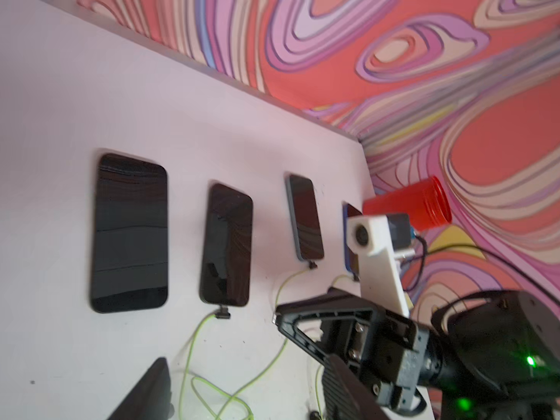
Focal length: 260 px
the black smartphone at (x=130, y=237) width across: 0.07 m
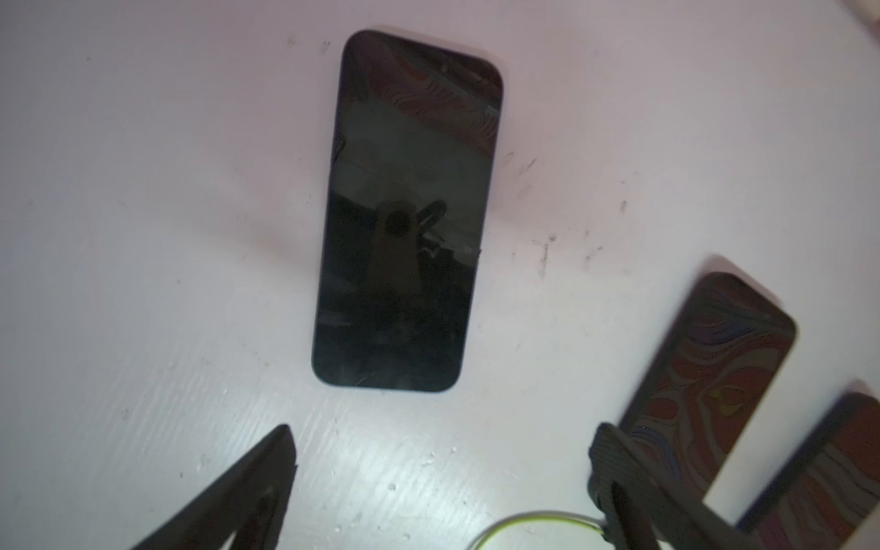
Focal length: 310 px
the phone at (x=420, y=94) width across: 0.07 m
